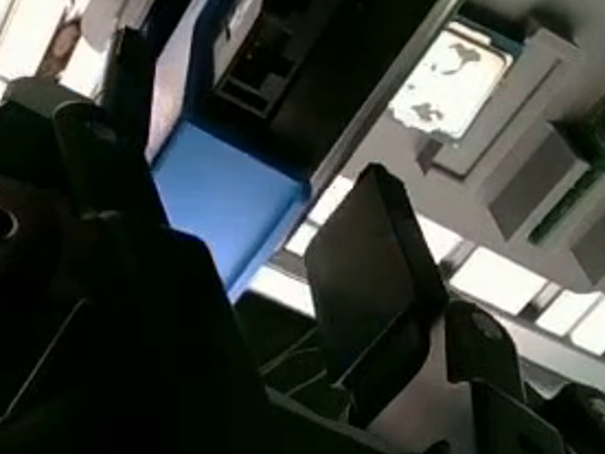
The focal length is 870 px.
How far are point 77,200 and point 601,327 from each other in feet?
0.949

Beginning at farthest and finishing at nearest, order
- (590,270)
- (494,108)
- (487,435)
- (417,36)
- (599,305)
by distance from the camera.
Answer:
(599,305)
(590,270)
(494,108)
(417,36)
(487,435)

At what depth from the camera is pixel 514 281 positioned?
1.102 ft

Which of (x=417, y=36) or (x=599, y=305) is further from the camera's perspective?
(x=599, y=305)

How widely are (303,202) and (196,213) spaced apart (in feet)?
0.050

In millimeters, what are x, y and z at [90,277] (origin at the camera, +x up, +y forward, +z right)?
(-6, 94, -23)

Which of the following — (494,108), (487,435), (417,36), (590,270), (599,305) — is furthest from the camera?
(599,305)

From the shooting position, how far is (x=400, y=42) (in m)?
0.117

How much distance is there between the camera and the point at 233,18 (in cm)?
12.3

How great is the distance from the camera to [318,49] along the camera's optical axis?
0.382 ft

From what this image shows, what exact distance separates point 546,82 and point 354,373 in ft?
0.566

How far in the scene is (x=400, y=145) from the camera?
0.288 metres

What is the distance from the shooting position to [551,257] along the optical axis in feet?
1.047

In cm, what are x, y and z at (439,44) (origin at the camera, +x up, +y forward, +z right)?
(5.4, 26.2, 3.9)

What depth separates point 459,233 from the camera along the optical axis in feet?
1.022

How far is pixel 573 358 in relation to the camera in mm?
358

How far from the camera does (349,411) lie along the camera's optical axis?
0.408ft

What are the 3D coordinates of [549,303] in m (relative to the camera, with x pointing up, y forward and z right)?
(-0.029, 0.344, 0.091)

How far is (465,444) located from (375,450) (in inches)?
0.42

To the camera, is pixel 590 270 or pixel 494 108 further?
pixel 590 270

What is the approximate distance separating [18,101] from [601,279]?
0.234 metres

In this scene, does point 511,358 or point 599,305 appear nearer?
point 511,358

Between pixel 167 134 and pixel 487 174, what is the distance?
18.9 centimetres
